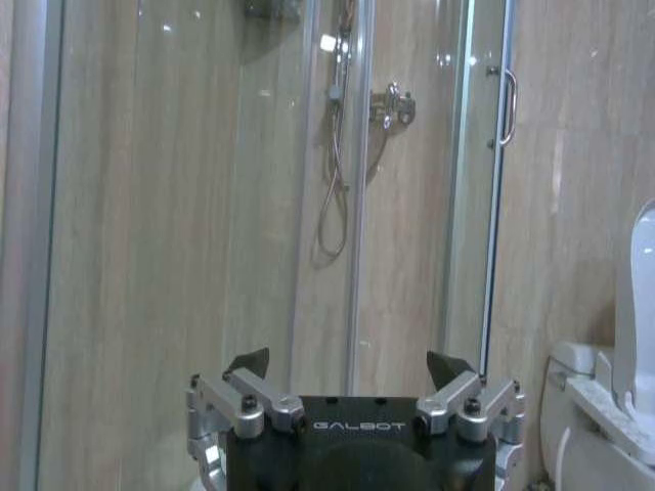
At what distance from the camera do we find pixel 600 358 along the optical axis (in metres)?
1.041

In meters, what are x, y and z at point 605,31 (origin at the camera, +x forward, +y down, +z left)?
(1.249, -0.588, -1.014)

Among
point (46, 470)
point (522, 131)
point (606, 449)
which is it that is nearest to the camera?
point (46, 470)

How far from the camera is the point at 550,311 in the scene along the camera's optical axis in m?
1.247

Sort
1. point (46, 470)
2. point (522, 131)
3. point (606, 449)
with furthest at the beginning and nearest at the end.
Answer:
point (522, 131) → point (606, 449) → point (46, 470)

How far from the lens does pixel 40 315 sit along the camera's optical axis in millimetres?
447

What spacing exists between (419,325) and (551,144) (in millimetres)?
711

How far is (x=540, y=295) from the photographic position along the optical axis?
1.249 meters

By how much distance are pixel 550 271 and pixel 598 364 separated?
0.959 feet

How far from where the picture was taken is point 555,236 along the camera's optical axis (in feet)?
4.108

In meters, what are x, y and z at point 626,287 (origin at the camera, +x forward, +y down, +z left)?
(0.958, 0.098, -0.846)

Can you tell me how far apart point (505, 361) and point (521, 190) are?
485 mm

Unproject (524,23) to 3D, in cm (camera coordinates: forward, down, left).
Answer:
(125.3, -61.7, -71.9)

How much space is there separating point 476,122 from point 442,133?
11.46 inches

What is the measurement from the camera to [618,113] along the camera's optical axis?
1.253 metres

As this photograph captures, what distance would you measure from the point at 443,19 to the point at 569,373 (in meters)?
1.028

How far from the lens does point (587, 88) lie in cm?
125.3

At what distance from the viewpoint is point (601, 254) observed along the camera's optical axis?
1.249m

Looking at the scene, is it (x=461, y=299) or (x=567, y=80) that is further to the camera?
(x=567, y=80)

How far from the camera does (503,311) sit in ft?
4.107

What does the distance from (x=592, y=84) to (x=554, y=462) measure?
1.024 meters

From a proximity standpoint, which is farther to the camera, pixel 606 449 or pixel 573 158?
pixel 573 158

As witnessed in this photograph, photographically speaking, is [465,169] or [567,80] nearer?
[465,169]
